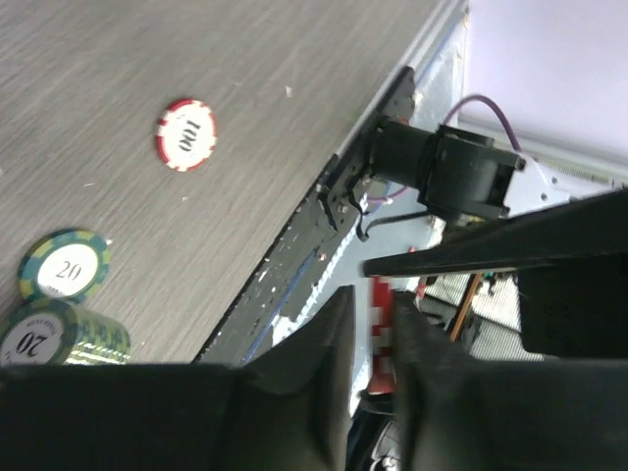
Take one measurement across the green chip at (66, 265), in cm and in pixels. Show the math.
Real size ≈ 3.7 cm
Edge pixels: (22, 263), (108, 268)
Size in the image = √((108 - 22)² + (268 - 263)²) = 86 px
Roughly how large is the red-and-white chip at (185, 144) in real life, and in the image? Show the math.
Real size ≈ 3.9 cm
Edge pixels: (185, 99), (185, 171)
Size in the image = 171 - 99 = 72 px
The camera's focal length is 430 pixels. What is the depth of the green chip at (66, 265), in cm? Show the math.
Distance = focal length × real size / size in the image = 430 × 3.7 / 86 = 18.5 cm
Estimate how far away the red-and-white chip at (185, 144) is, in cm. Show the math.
Distance = focal length × real size / size in the image = 430 × 3.9 / 72 = 23.3 cm
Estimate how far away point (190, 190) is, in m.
0.254
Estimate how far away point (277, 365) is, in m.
0.073
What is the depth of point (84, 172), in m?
0.191
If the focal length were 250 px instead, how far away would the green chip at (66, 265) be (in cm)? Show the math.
Distance = focal length × real size / size in the image = 250 × 3.7 / 86 = 10.8 cm
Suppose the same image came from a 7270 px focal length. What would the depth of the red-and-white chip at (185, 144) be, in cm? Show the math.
Distance = focal length × real size / size in the image = 7270 × 3.9 / 72 = 393.8 cm
